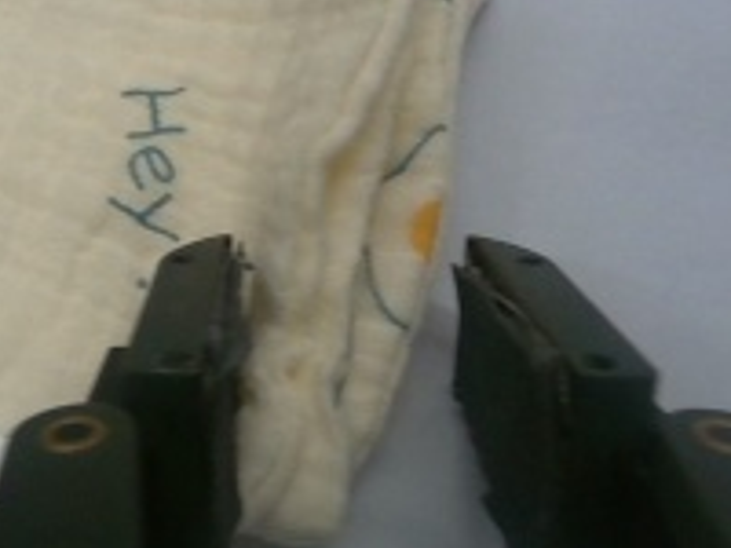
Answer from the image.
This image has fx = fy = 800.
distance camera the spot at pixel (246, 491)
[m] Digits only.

0.084

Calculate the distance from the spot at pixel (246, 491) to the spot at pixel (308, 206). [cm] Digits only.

3.7

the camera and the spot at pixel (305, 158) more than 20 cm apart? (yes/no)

no

